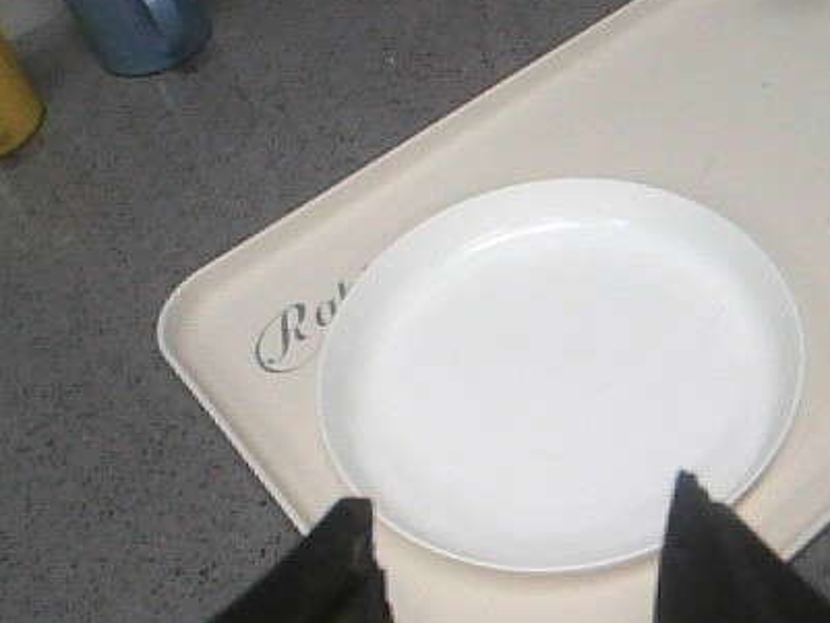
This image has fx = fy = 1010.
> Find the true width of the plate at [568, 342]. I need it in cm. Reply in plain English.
Best guess: 18.2 cm.
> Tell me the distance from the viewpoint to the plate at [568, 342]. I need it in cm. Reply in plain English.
About 40.6 cm from the camera.
